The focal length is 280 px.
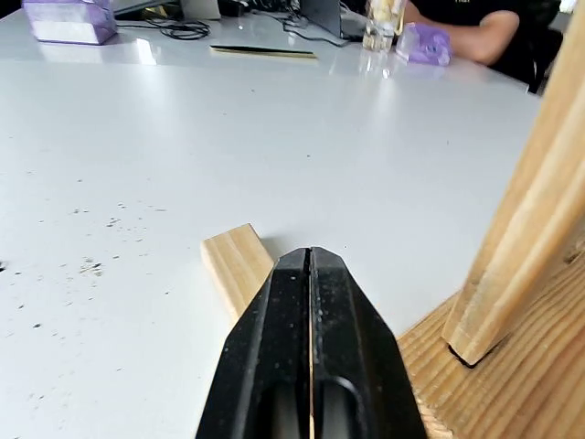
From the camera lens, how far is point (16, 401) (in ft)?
0.382

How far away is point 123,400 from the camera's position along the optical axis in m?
0.124

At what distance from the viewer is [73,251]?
175 millimetres

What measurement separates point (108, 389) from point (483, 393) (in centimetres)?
17.1

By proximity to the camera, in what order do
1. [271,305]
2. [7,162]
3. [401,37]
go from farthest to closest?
[401,37] > [7,162] > [271,305]

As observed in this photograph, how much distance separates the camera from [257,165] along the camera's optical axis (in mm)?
273

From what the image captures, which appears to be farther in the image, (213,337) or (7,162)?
(7,162)

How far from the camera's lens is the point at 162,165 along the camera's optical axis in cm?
25.2

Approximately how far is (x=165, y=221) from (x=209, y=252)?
0.209ft

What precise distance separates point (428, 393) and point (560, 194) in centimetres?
9.4

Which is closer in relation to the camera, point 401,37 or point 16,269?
point 16,269

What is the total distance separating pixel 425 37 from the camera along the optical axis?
698 mm

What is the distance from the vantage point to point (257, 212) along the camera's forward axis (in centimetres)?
22.5

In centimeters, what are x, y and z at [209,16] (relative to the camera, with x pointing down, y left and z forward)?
(-59.1, 24.6, 74.0)

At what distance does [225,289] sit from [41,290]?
10.5cm

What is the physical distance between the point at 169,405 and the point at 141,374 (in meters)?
0.021

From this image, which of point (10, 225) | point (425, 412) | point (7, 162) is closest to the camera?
point (425, 412)

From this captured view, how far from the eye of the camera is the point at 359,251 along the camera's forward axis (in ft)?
0.679

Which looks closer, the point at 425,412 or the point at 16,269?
the point at 425,412

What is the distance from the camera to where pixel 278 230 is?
0.214 meters

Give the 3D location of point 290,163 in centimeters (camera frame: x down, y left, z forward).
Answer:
(-7.7, 1.2, 28.6)

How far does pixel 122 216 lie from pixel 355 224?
177mm

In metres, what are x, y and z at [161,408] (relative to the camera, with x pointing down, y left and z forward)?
(0.076, 0.063, 0.124)
